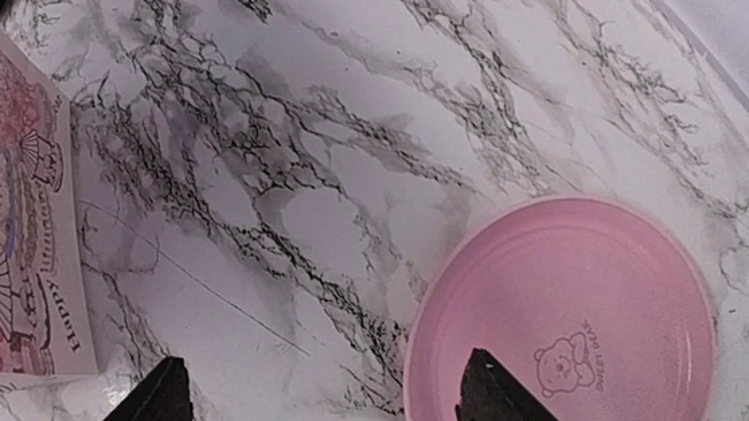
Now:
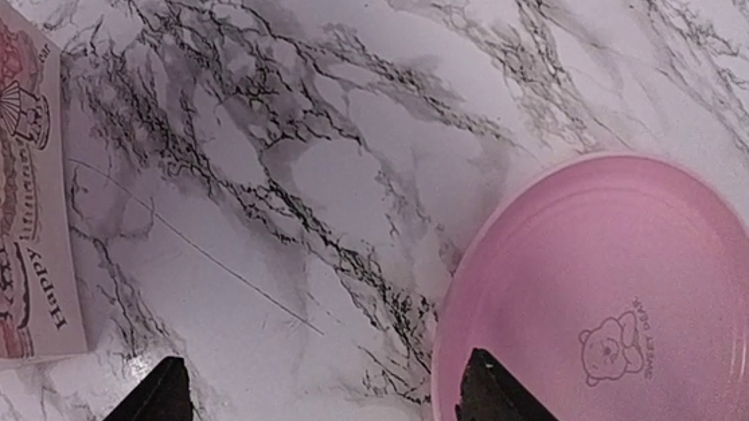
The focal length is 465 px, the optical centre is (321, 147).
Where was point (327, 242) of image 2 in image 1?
[312, 277]
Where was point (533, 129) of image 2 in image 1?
[491, 177]
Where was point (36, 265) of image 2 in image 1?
[55, 295]
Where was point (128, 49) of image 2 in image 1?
[133, 103]
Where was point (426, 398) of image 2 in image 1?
[401, 410]
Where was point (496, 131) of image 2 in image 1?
[459, 179]
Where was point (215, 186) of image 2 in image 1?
[214, 228]
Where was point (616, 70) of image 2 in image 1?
[568, 122]
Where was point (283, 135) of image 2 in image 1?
[273, 184]
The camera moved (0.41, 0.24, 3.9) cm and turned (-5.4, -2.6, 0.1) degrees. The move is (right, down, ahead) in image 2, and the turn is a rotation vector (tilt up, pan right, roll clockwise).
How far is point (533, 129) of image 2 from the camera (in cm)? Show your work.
Same point in image 1: (491, 177)
Lens distortion: too large to triangulate
Estimated depth ~ 23.8 cm
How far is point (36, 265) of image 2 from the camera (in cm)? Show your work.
Same point in image 1: (55, 295)
Lens distortion: too large to triangulate
Estimated depth ~ 20.3 cm
